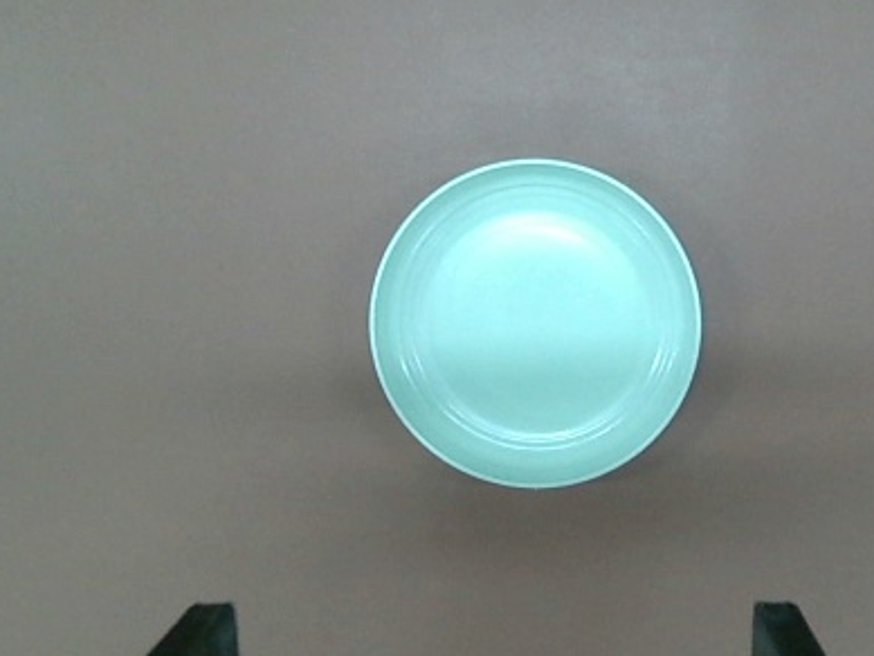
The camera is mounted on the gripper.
**Report the distance the green plate at (x=533, y=295) lies ahead of the fingertips along the gripper's heading. Give it in inches. Answer in a sentence.**
The along-axis distance from the fingertips to the green plate at (x=533, y=295) works out to 14.7 in.

**With a tolerance of 0.7 in, is the gripper pointed at the green plate at (x=533, y=295)?**
Nope

